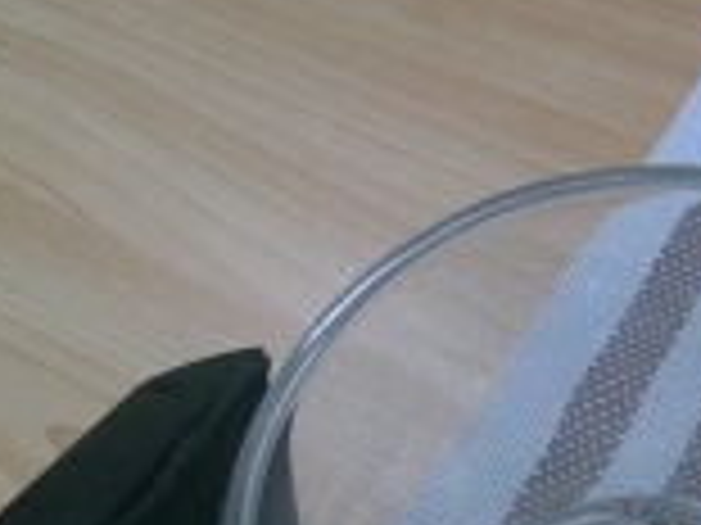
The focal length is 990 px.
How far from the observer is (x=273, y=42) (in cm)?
26.1

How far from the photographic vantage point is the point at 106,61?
0.883ft

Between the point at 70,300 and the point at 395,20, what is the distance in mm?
103

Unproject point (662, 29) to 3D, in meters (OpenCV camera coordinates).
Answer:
(0.076, -0.058, 0.235)

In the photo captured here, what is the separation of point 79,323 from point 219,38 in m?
0.086

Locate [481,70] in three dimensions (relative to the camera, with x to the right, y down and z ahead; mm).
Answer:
(32, -46, 239)

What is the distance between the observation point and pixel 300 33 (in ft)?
0.853

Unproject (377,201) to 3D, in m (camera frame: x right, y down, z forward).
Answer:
(0.007, -0.013, 0.222)

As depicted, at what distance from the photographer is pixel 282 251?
0.219 metres

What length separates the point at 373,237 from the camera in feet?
0.707

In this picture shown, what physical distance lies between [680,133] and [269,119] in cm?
9.6

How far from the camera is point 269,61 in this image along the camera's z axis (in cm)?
25.7

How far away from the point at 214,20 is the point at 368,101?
0.177ft

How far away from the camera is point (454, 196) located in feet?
0.714

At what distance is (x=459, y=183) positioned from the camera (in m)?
0.220

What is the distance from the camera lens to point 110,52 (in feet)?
0.888
